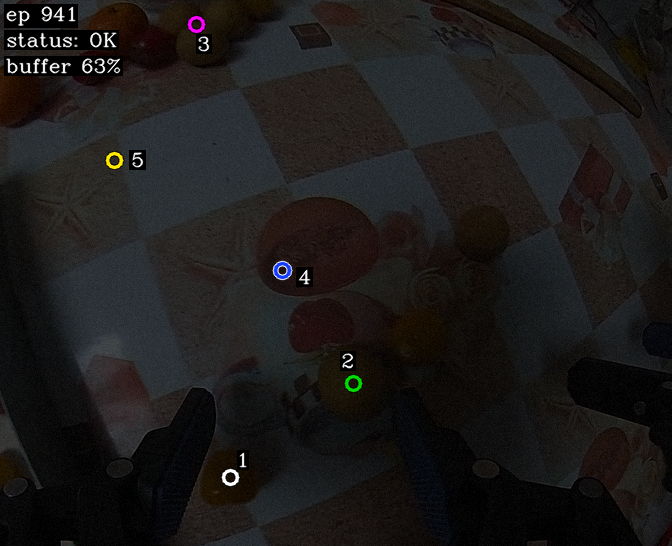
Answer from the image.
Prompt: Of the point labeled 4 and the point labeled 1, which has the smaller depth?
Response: The point labeled 1.

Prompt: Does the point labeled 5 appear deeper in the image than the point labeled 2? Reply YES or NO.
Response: YES.

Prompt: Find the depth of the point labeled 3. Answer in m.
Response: About 0.153 m.

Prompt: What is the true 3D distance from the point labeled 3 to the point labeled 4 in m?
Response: About 0.138 m.

